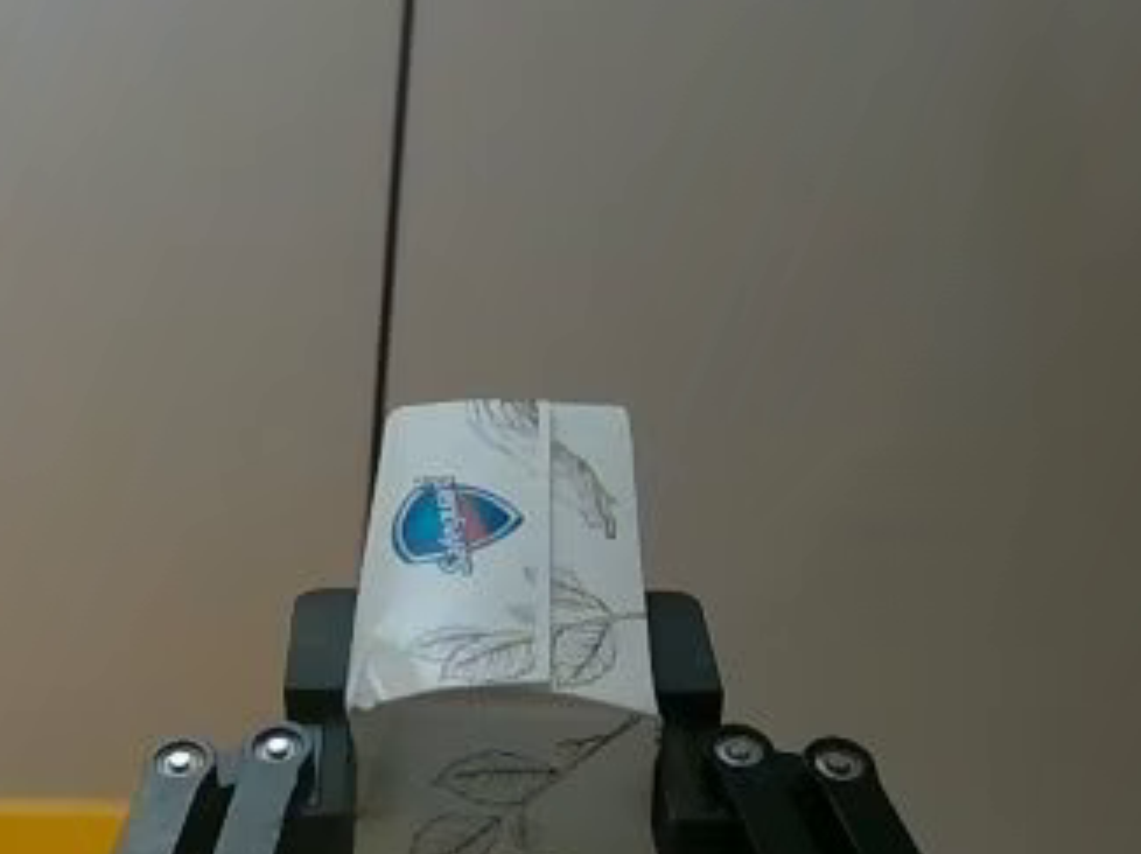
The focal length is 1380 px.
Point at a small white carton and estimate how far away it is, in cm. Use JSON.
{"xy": [498, 677], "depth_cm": 15.0}
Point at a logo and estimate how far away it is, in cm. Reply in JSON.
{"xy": [446, 519], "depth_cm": 16.7}
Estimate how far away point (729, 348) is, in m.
0.495
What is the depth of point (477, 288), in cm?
47.9
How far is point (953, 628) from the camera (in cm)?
52.0
